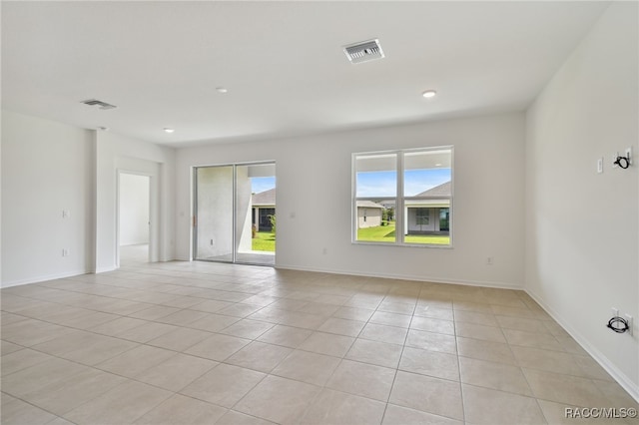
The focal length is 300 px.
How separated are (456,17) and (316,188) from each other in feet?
13.4

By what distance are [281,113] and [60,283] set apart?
463 cm

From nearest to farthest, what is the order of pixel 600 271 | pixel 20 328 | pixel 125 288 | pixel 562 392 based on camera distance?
pixel 562 392
pixel 600 271
pixel 20 328
pixel 125 288

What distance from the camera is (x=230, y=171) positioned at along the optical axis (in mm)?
7324

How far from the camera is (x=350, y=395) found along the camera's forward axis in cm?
200

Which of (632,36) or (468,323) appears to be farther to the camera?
(468,323)

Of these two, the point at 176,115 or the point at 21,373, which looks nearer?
the point at 21,373

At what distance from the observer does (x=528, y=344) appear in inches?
109

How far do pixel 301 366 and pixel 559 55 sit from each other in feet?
12.5

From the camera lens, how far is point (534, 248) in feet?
13.8

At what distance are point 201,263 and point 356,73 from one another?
5.65 m

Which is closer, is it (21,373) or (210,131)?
(21,373)

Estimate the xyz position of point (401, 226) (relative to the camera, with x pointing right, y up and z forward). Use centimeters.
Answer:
(151, -27, 549)

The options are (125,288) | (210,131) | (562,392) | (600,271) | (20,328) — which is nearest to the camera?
(562,392)

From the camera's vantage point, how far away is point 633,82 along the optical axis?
6.71ft

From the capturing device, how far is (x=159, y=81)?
361cm

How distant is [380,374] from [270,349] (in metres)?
0.99

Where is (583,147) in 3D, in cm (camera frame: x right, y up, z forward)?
(244, 60, 277)

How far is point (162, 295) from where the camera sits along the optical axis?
437 cm

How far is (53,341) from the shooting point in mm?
2795

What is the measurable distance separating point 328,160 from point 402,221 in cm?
190

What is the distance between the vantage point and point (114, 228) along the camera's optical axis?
6168mm

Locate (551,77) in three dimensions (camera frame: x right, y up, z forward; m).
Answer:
(2.69, 1.57, 3.47)
